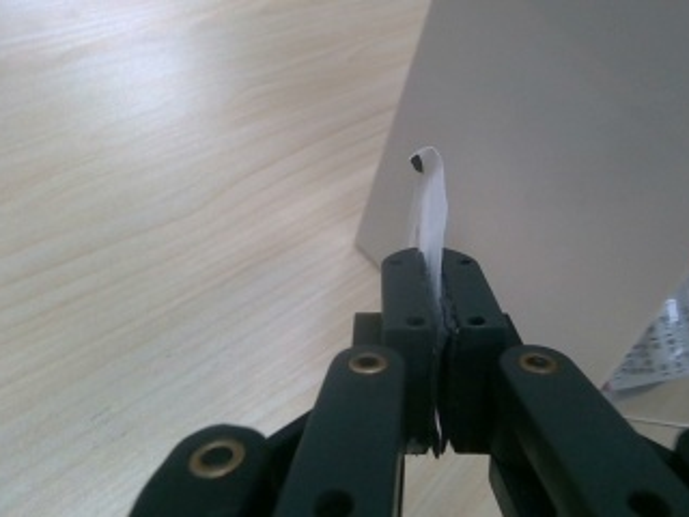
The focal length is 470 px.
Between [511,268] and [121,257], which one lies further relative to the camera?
[121,257]

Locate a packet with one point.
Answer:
(427, 216)

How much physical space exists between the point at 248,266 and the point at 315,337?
44 mm

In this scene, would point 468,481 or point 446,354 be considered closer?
point 446,354

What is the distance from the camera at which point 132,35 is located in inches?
11.18

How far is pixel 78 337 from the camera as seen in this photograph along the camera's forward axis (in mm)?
182

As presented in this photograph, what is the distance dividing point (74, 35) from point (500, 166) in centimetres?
25.8

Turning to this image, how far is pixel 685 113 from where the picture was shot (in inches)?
3.84

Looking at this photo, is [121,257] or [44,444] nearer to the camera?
[44,444]

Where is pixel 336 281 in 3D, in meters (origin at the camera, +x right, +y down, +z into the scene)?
(-0.003, 0.010, 0.216)

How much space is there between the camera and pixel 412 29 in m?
0.356

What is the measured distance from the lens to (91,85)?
25.6 cm

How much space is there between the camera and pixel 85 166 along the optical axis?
225 millimetres

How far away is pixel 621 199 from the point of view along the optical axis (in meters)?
0.118

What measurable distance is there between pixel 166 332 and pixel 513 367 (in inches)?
6.02

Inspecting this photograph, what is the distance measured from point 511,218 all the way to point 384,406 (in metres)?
0.104

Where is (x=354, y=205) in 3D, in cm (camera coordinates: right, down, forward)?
(0.6, -2.7, 24.3)

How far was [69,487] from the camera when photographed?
0.509 ft
